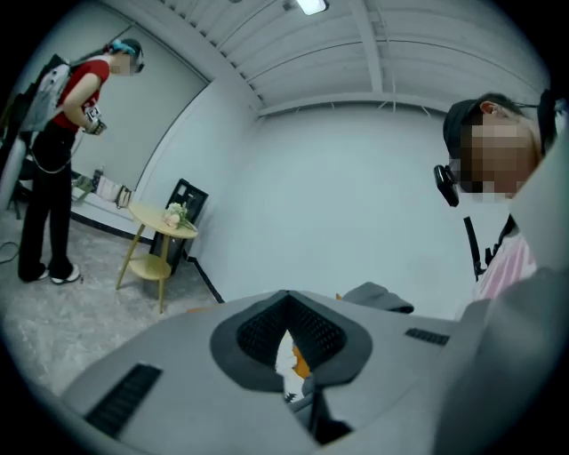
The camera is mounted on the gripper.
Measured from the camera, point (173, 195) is 116 centimeters away.
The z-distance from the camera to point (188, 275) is 140 centimeters.
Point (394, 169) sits 75 centimeters from the camera.
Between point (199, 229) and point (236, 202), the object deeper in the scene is point (199, 229).
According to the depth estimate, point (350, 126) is 104 centimeters from the camera.
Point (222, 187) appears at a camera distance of 184 centimeters.
